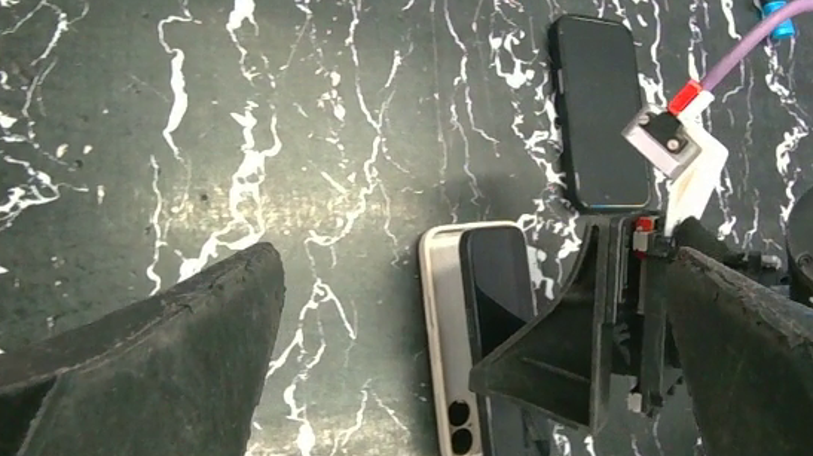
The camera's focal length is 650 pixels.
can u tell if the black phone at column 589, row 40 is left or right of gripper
Relative to the gripper, the black phone at column 589, row 40 is on the right.
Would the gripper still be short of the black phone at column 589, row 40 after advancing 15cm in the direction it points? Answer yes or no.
yes
